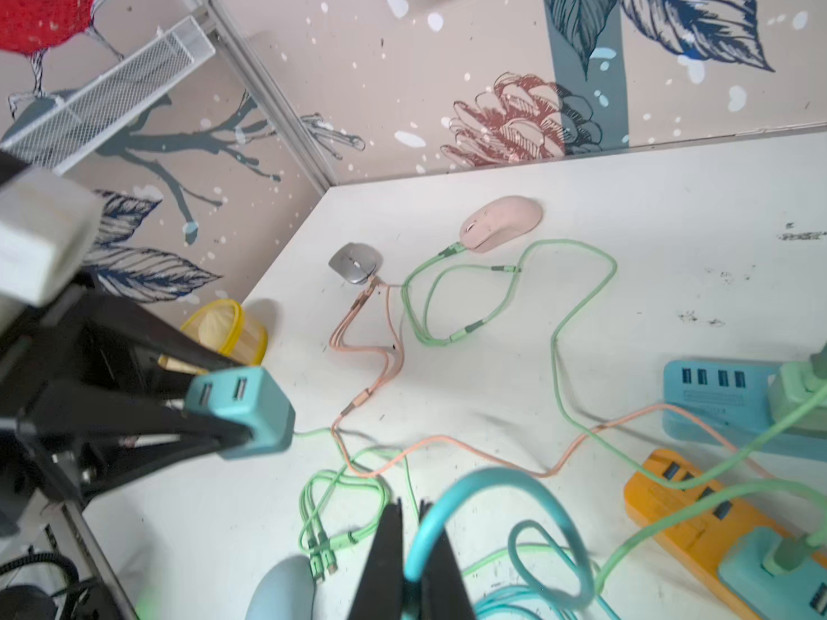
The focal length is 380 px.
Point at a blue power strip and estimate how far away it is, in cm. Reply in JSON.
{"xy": [721, 392], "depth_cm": 27.2}
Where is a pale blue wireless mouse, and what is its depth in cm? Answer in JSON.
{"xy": [280, 607], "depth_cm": 32.3}
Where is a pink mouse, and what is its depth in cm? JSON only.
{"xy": [511, 215], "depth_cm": 48.7}
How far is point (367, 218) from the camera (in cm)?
70.9
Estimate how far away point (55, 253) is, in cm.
11.6
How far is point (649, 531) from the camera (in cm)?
24.6
